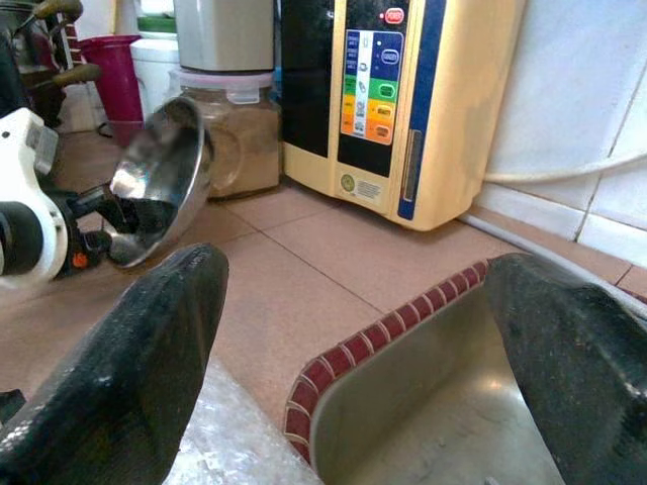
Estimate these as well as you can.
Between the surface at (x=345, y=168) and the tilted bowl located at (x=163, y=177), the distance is 19 centimetres.
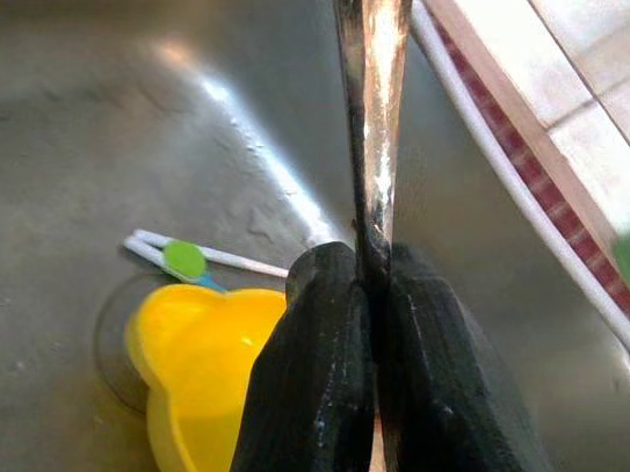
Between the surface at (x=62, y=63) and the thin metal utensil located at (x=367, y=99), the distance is 27 centimetres.
